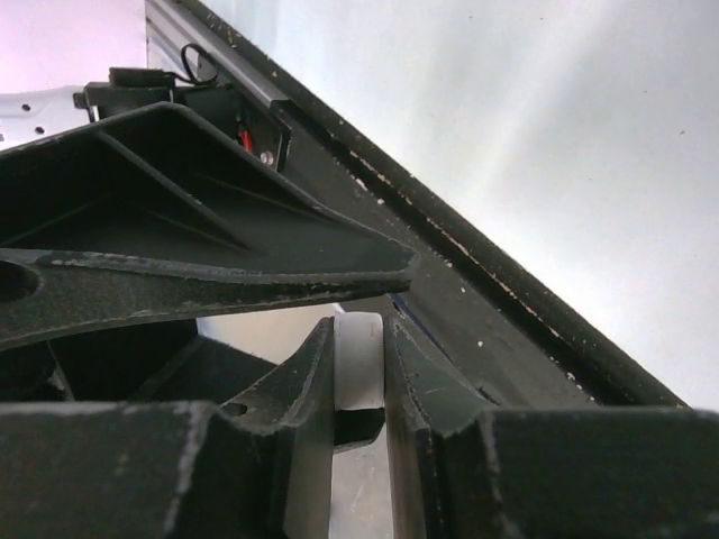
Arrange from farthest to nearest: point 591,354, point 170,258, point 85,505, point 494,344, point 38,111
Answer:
point 38,111 > point 494,344 > point 591,354 > point 170,258 > point 85,505

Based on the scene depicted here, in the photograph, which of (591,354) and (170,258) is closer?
(170,258)

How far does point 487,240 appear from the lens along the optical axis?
0.922 ft

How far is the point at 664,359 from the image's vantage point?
21.4 centimetres

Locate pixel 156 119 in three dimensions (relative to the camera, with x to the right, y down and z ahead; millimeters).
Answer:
(-57, -42, 119)

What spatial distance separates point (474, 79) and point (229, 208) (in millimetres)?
200

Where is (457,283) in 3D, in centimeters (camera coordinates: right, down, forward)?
(6.4, 0.8, 30.2)

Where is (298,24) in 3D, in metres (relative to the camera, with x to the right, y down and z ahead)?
(-0.057, -0.212, 0.373)

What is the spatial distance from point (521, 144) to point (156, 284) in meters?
0.215

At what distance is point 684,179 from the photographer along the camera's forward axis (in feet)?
0.622

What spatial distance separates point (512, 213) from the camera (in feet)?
0.853

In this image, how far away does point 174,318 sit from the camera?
0.096 meters

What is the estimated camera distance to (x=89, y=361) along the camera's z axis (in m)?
0.132

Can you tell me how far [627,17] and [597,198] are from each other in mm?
80

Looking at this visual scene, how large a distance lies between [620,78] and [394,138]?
153 millimetres

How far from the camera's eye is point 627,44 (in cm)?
19.4

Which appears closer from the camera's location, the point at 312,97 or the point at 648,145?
the point at 648,145

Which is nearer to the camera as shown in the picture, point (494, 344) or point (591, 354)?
point (591, 354)

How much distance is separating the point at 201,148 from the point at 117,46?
2.234 ft

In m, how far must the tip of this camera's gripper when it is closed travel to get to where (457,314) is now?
0.173

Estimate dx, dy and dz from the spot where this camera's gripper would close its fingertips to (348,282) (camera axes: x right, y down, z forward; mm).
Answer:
(-2, -14, -47)

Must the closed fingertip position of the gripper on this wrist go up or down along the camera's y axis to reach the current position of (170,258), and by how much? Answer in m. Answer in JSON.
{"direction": "up", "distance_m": 0.020}

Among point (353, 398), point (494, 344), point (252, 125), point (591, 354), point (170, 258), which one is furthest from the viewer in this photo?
point (252, 125)

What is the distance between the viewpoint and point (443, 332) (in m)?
0.323

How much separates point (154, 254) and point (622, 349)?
22.9 centimetres

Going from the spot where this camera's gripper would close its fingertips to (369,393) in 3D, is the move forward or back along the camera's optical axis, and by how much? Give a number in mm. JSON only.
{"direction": "back", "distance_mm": 26}

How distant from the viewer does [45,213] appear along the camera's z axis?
101 millimetres
